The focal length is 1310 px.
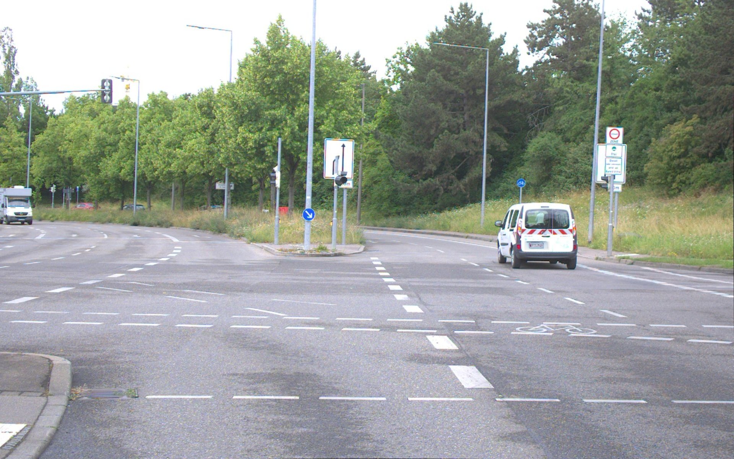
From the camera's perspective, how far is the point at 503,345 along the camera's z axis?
14628 mm

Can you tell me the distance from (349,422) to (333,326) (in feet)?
24.8

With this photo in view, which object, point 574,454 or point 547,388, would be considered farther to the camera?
point 547,388

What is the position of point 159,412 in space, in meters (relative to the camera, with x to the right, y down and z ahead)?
(-1.52, 1.37, 9.69)

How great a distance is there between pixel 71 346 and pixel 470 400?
5.17m

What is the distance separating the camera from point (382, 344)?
14.4 meters

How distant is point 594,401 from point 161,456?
3.93 metres

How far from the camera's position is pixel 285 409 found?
981 centimetres

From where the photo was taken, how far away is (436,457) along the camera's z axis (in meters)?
7.96

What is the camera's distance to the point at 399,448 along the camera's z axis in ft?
27.4

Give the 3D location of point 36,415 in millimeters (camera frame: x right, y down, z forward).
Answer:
(-2299, 1328, 9170)

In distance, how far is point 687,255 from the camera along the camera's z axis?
127ft

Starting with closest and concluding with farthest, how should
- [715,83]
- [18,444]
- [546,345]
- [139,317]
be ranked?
1. [18,444]
2. [546,345]
3. [139,317]
4. [715,83]

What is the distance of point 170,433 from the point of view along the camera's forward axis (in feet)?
28.7

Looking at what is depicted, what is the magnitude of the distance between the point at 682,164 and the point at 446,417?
64.4 metres

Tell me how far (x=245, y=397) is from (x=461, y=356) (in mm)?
3603

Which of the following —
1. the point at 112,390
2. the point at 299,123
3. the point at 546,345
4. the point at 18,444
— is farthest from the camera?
the point at 299,123

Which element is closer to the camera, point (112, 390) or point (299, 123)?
point (112, 390)

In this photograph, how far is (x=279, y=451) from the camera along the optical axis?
26.7 ft

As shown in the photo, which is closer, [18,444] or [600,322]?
[18,444]

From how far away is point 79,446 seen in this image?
8.27 metres

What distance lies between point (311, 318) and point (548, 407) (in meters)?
8.32

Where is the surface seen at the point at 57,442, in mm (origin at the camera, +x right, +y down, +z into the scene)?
(-1918, 1348, 8176)
